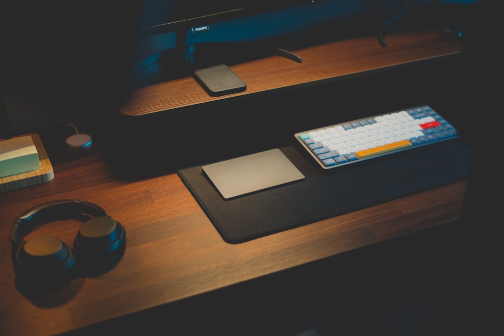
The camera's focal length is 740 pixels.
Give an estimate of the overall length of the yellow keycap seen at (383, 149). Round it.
I'd guess 0.1 metres.

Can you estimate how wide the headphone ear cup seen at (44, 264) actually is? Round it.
roughly 0.1 metres

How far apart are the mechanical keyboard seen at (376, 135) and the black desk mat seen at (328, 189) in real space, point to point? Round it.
Close to 0.2 metres.

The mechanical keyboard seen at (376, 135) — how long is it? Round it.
Best guess, 0.3 metres.

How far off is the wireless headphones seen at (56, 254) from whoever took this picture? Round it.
1.2 metres from the camera.

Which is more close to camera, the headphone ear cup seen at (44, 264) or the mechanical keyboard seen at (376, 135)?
The headphone ear cup is the nearer one.

